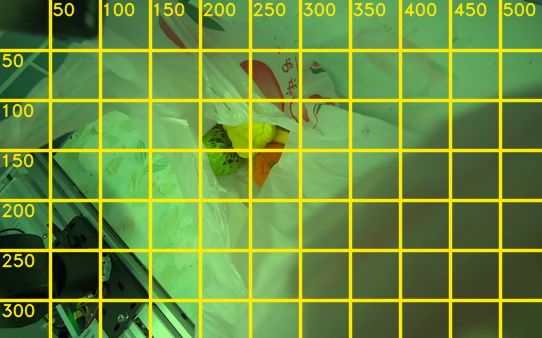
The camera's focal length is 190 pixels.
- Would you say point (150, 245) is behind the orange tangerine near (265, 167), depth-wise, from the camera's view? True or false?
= true
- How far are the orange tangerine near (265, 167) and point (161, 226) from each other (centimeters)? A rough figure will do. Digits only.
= 21
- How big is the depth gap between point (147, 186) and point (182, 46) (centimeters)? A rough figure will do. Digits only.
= 22
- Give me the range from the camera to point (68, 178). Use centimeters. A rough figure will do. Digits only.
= 38
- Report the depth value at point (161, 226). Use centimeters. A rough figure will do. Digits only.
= 32
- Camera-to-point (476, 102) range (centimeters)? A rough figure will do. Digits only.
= 29
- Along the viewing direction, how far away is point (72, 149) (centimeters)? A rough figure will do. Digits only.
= 39
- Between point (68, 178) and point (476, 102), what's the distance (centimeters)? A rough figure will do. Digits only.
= 74
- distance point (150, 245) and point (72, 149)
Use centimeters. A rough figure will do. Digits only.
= 27
